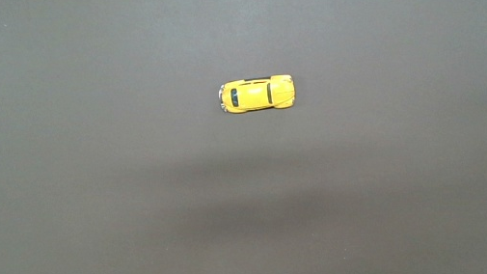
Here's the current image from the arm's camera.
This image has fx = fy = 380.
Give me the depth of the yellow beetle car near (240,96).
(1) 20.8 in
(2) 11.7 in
(1) 20.8 in
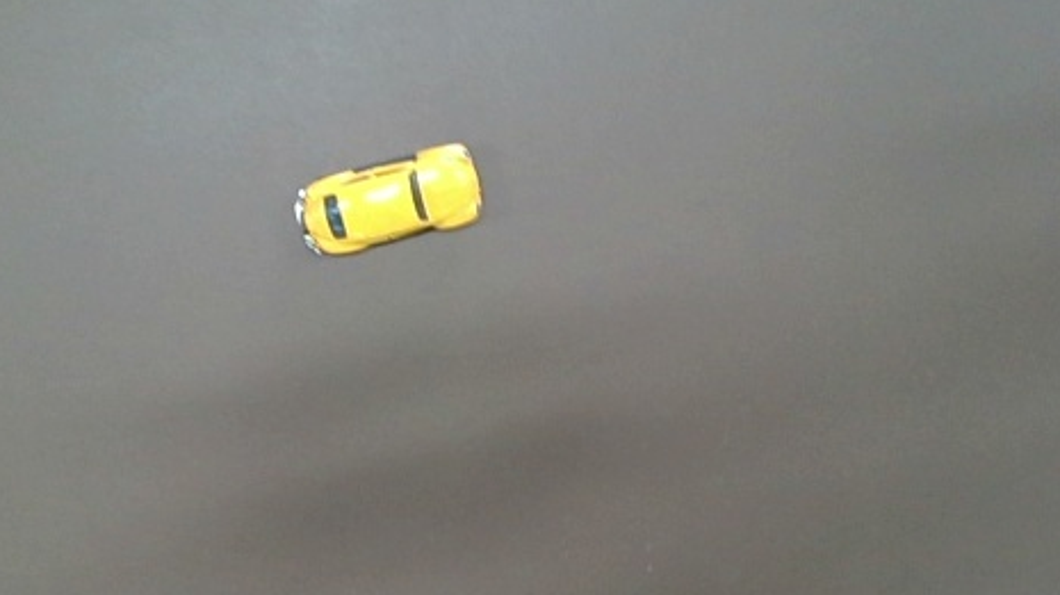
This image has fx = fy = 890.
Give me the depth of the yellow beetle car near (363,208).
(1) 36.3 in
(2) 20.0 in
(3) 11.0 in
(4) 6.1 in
(2) 20.0 in
